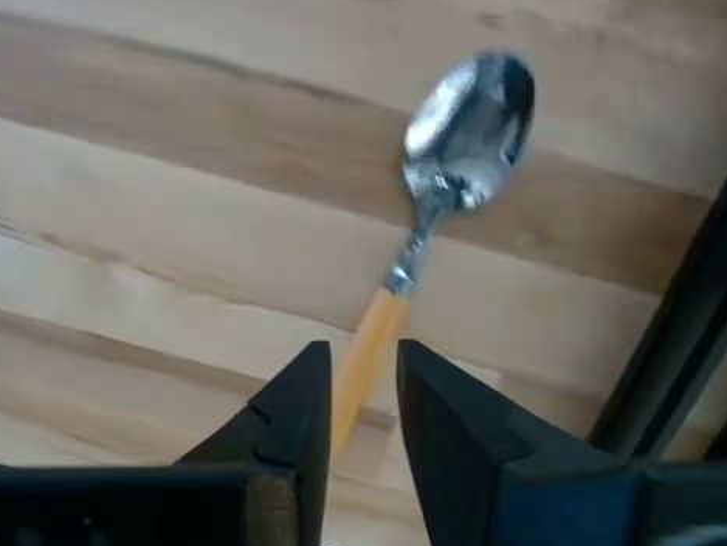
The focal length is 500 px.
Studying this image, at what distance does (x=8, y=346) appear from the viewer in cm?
23.1

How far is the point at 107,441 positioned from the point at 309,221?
0.160 meters

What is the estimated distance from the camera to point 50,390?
0.784 ft

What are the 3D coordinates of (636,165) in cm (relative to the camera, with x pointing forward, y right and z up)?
(20.4, 10.5, 4.2)

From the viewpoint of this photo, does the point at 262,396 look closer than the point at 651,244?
Yes

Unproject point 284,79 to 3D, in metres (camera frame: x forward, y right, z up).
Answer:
(0.191, -0.031, 0.074)

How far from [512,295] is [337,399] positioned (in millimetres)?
93

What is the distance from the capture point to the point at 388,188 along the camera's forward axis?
0.676ft

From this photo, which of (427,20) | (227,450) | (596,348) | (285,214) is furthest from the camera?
(596,348)

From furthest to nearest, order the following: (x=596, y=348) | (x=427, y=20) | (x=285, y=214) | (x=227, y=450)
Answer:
1. (x=596, y=348)
2. (x=285, y=214)
3. (x=427, y=20)
4. (x=227, y=450)

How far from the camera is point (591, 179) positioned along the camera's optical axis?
0.206 metres

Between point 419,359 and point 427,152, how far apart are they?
0.117 meters

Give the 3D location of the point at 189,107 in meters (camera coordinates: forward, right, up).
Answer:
(0.194, -0.069, 0.065)

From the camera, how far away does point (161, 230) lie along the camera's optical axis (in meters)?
0.211

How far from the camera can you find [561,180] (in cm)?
20.6

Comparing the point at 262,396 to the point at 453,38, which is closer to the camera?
the point at 262,396

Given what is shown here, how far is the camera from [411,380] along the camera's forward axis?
9.2 centimetres

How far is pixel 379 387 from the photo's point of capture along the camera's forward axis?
0.237 meters

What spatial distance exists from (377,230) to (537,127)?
0.238 feet

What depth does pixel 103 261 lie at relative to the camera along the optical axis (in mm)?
216

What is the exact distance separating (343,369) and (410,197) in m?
0.085

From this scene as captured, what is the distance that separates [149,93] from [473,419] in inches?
7.12

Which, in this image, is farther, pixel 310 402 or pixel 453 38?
pixel 453 38
